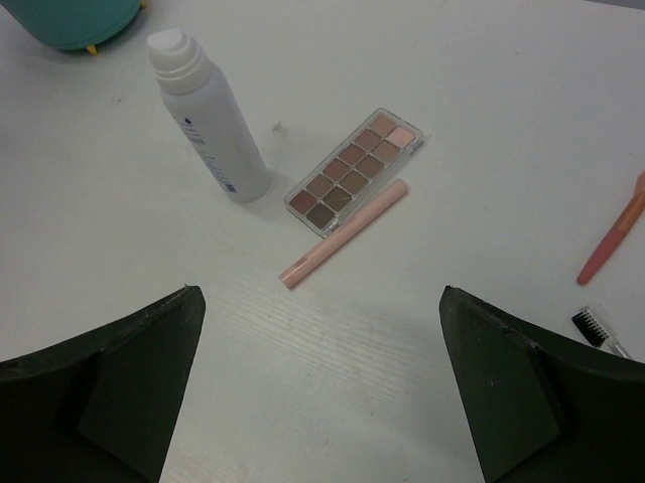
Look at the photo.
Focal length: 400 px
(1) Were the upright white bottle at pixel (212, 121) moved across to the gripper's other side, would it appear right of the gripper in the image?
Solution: yes
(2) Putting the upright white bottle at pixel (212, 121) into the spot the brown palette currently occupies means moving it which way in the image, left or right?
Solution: right
